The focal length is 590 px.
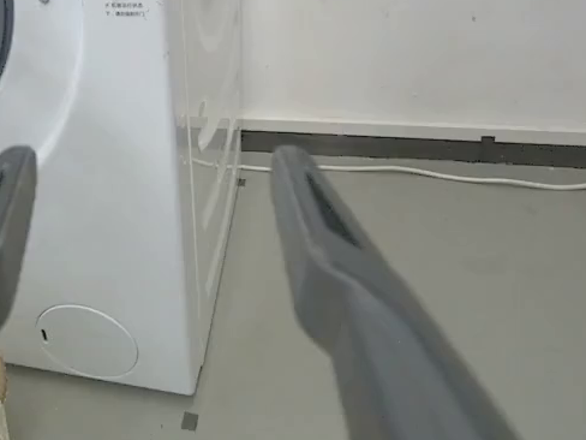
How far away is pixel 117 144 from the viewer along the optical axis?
46.5 cm

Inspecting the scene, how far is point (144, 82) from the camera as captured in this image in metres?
0.43

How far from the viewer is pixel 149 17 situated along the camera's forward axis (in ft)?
1.31

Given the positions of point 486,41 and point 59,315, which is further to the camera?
point 486,41

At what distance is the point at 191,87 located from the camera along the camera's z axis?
50.3 cm

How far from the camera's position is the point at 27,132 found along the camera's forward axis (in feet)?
1.58

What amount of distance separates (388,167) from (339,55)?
0.21 m

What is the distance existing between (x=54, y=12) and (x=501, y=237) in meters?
0.73

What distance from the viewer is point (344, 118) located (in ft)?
3.43

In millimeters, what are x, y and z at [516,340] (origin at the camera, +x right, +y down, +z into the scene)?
(253, 136, 799)

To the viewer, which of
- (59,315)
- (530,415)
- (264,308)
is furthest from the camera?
(264,308)

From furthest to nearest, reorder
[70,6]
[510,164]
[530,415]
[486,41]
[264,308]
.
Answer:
[510,164]
[486,41]
[264,308]
[530,415]
[70,6]

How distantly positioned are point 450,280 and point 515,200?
0.736 feet

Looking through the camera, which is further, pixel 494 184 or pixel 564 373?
pixel 494 184

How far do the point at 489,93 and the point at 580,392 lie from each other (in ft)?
1.52

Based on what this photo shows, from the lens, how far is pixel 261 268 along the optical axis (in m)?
0.86

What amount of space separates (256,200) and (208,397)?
0.37 meters

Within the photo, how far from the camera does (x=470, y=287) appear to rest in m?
0.86

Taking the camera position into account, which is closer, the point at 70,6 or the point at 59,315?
the point at 70,6

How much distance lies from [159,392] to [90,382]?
0.08 m

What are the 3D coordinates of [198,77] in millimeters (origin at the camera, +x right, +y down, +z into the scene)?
(-85, -132, 538)

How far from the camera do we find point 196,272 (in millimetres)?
585

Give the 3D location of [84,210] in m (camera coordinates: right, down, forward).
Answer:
(-0.184, -0.005, 0.510)
